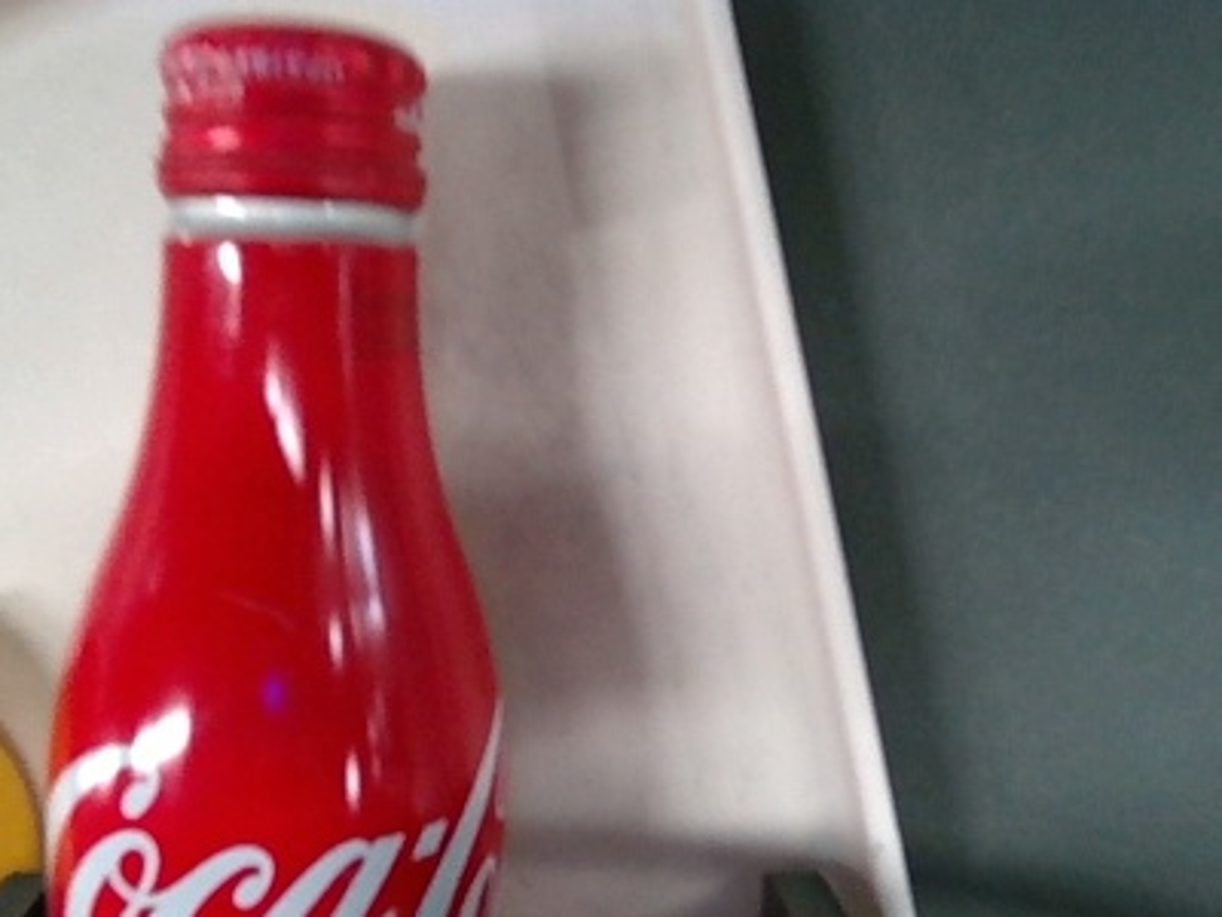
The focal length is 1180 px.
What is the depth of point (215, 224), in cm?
12.0
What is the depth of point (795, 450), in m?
0.145
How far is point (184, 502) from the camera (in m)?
0.121
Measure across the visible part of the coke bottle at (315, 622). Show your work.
Actual size: about 4.4 cm
Edge pixels: (84, 622), (484, 622)
Apparent size = 484 - 84 = 400 px
